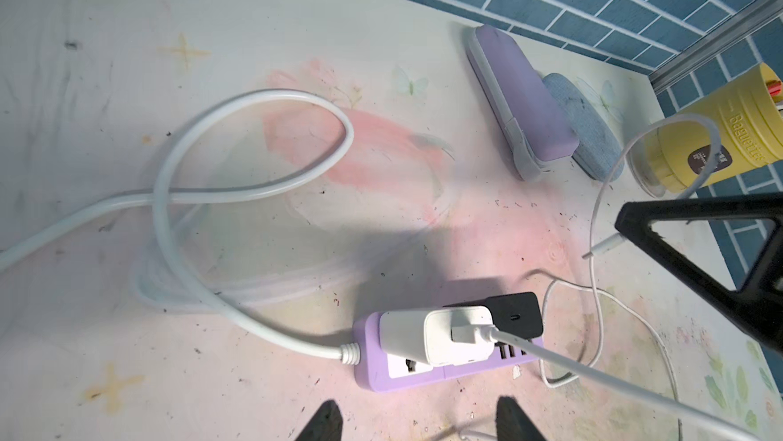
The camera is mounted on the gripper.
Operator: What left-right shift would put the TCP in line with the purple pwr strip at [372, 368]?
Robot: 2.9 cm left, more or less.
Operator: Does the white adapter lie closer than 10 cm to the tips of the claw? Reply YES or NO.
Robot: YES
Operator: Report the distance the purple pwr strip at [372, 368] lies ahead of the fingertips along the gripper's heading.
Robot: Still 7.1 cm.
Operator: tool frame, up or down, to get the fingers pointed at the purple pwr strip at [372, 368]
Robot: You'd move down.
